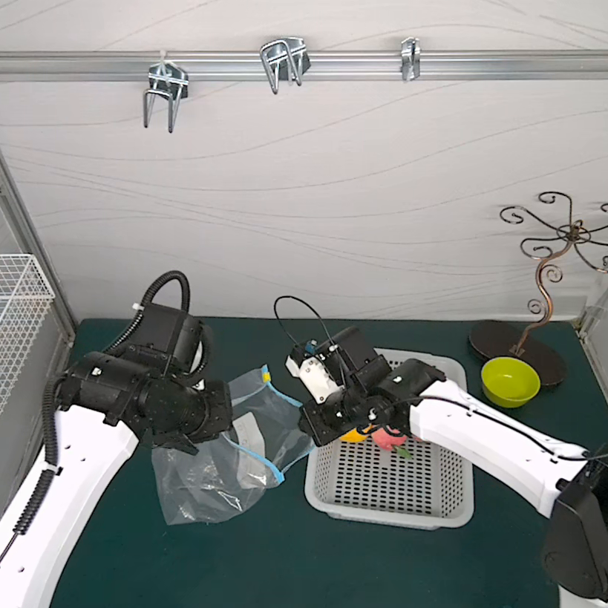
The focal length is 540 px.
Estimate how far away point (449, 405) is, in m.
0.590
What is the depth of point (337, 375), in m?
0.692
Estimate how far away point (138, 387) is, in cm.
48.7
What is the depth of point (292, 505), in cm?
84.1
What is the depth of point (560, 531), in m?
0.499
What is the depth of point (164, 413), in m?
0.530
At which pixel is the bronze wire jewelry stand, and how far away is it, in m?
(490, 341), 1.191 m
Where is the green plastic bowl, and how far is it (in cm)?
(510, 382), 111.8 cm
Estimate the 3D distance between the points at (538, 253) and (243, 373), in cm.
52.0
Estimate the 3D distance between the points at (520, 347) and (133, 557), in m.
0.863
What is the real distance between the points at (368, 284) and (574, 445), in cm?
72.2
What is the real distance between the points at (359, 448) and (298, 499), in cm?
21.5
